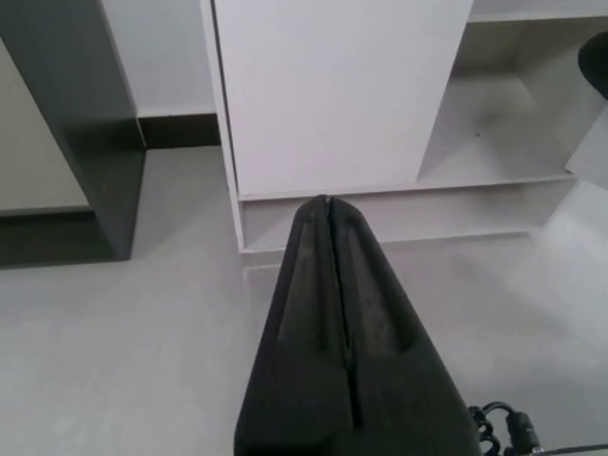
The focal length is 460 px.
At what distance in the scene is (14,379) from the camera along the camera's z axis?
0.63 meters

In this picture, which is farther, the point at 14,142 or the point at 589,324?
the point at 589,324

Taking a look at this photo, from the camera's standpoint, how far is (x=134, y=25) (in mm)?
736

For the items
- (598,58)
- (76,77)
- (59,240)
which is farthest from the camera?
(59,240)

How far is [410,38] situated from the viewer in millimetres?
486

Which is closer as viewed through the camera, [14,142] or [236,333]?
[14,142]

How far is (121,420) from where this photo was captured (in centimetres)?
60.7

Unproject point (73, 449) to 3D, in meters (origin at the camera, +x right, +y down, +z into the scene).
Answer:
(-0.300, 0.289, 0.581)

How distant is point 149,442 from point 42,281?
12.86 inches

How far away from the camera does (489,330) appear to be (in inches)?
27.75

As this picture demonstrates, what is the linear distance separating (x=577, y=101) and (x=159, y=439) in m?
0.75

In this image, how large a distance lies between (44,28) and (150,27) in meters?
0.26

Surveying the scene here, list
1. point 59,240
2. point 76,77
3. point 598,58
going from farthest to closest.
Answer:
1. point 59,240
2. point 76,77
3. point 598,58

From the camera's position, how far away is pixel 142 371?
64.7cm

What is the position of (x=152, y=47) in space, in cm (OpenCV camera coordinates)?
(-25.6, -30.6, 76.7)

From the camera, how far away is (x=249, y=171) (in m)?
0.62

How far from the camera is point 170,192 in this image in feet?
2.80

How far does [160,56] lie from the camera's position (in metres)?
0.78

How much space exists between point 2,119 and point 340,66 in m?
0.39

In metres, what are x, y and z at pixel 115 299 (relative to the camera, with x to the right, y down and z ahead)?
(-0.298, 0.114, 0.716)

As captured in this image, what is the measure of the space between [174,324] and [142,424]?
14.7 cm

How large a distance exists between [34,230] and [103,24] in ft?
1.16

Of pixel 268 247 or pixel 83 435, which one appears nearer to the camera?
pixel 83 435
